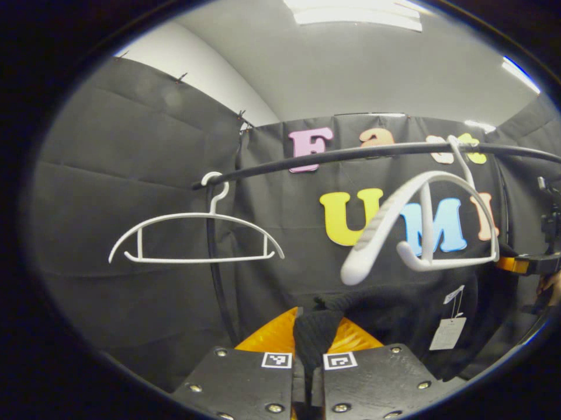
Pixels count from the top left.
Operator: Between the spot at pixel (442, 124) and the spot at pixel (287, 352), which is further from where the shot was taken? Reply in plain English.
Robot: The farther one is the spot at pixel (442, 124).
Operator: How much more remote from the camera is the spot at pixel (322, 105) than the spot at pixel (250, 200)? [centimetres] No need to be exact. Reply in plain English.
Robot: by 109 centimeters
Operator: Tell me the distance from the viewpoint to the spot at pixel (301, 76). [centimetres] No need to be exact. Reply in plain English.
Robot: Maybe 174 centimeters.
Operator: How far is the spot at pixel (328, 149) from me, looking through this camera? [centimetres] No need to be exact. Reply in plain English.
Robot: About 109 centimeters from the camera.
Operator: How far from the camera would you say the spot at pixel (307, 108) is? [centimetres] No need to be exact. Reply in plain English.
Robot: I'd say 233 centimeters.
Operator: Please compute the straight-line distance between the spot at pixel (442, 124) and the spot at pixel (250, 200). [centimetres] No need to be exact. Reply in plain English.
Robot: ~154 centimeters
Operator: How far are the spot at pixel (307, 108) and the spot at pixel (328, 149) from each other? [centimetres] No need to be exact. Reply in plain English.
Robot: approx 176 centimeters
